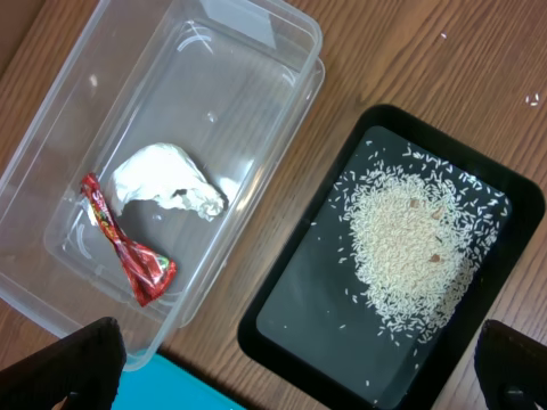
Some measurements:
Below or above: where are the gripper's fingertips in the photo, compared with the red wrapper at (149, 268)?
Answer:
Below
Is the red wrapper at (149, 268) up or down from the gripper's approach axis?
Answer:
Down
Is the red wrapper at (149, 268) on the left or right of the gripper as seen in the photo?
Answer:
Left
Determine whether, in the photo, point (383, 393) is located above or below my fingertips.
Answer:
Below
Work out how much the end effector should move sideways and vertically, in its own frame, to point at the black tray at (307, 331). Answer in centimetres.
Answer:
Right 1 cm / down 21 cm
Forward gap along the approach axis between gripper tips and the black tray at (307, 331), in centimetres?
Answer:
22 cm
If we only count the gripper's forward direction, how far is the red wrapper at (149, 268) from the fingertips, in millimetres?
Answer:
239 mm
